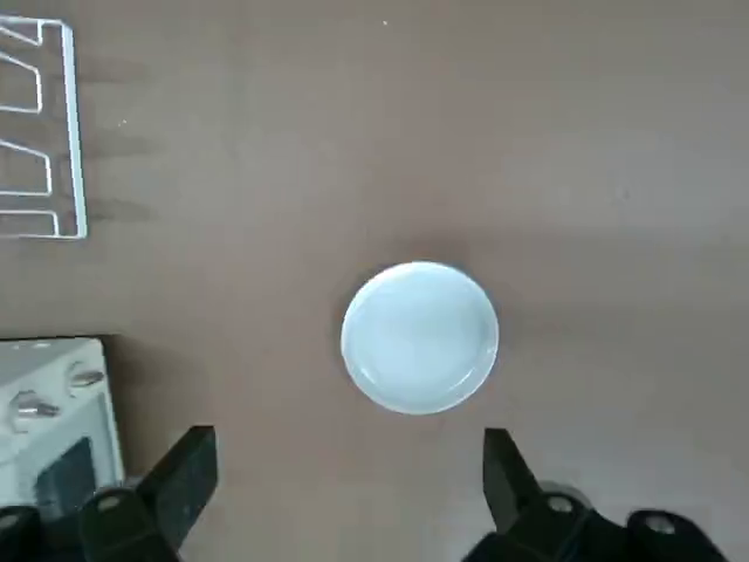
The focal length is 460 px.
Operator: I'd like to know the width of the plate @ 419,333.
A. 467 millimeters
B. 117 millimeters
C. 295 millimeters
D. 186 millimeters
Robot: D
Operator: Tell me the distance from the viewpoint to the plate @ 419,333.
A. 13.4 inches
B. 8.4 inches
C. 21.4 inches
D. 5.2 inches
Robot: C
